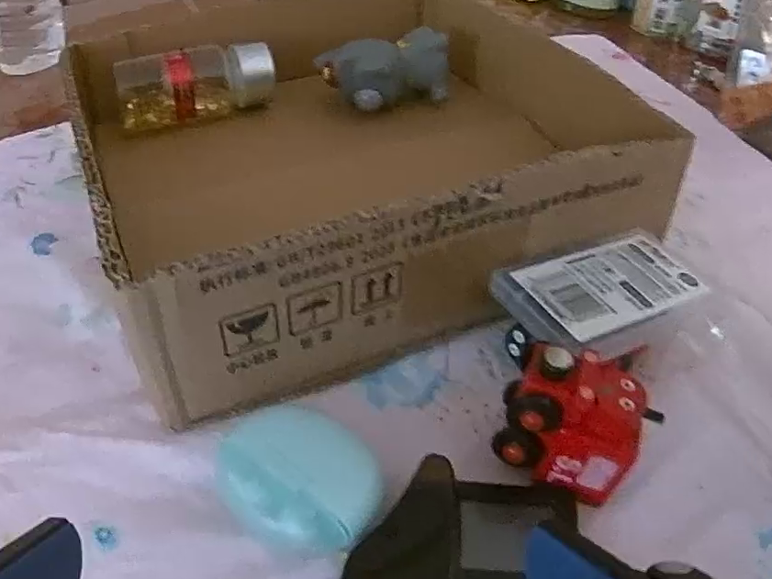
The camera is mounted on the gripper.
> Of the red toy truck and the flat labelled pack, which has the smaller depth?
The red toy truck
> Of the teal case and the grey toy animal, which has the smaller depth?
The teal case
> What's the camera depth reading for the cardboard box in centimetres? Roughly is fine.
24 centimeters
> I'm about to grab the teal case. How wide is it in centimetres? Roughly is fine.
6 centimeters
